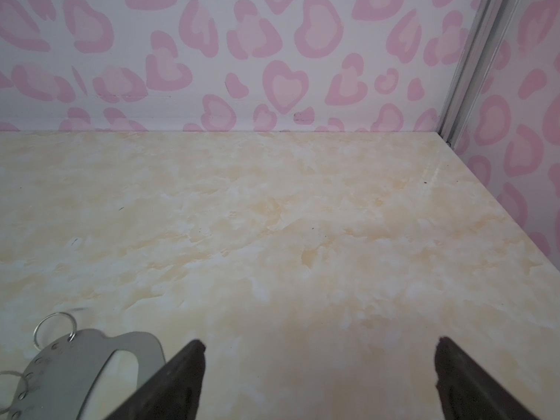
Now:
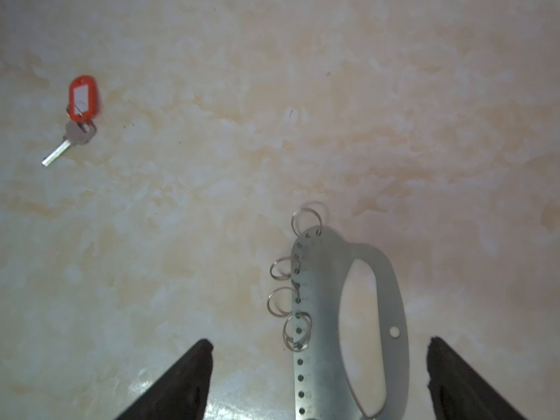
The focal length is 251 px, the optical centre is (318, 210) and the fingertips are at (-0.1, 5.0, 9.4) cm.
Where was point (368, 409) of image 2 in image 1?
out of view
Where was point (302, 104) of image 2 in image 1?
[89, 232]
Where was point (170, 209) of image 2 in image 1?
out of view
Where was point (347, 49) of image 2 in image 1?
[142, 192]
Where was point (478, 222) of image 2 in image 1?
[251, 278]
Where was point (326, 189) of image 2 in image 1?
[96, 294]
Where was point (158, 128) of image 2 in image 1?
out of view
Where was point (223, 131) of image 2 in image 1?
out of view
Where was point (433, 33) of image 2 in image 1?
[213, 173]
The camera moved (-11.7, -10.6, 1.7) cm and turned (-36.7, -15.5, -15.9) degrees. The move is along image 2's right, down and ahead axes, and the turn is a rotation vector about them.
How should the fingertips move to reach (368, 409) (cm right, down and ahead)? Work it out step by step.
Same point in image 1: out of view, so can't triangulate
Depth by eye ≈ 17.7 cm
Right of the camera ≈ 3.5 cm
Down from the camera ≈ 13.2 cm
Offset = (right, down, depth) − fingertips = (3.5, 13.2, 17.7) − (-0.1, 5.0, 9.4) = (3.6, 8.2, 8.3) cm
If I closed now, would that point be between the fingertips? no
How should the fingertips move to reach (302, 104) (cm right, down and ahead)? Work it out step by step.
Same point in image 1: (89, 232)
Lens distortion: small
With the camera's turn undone = (89, 232) rotated by (36.7, 15.5, 15.9) degrees = (181, 7)
Parallax in x = 181 − 302 = -121 px
Pixels from centre = 181 − 318 = -137 px
Depth = (focal length × move right − pixels from centre × move ahead) ÷ parallax = (251 × (-11.7) − (-137) × 1.7) ÷ (-121) = (-2936.7 − (-232.9)) ÷ (-121) = -2703.8 ÷ (-121) = 22.3 cm
Right of the camera ≈ -1.4 cm
Down from the camera ≈ -8.9 cm
Offset = (right, down, depth) − fingertips = (-1.4, -8.9, 22.3) − (-0.1, 5.0, 9.4) = (-1.3, -13.9, 12.9) cm
If I closed now, would that point be between the fingertips? no
